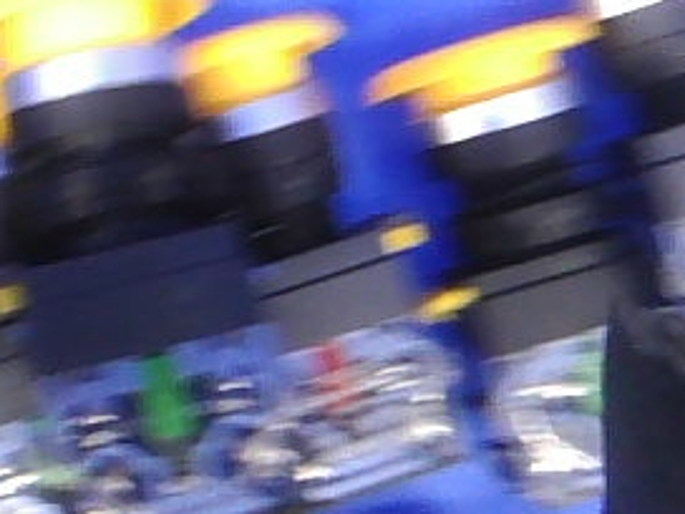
(1) Which is farther from the spot the photo was taken from, point (94, 172) or point (638, 369)?
Solution: point (94, 172)
(2) Find the depth of point (431, 207). (in m) Digits only.
Solution: 0.225
(3) How far off is point (653, 59) from whoever took this picture? (in m) Digits only.
Solution: 0.208
(4) Point (94, 394) and point (366, 288): which is further from the camera?
Solution: point (366, 288)
(5) Camera distance of point (651, 419)? (in m) Digits only.
Solution: 0.103
(6) Please determine how far apart point (651, 419) and point (94, 172) are. (in m) Digits only.
Solution: 0.092
(7) Q: distance between point (94, 394) and point (653, 59)? (in m) Digits only.
Solution: 0.107
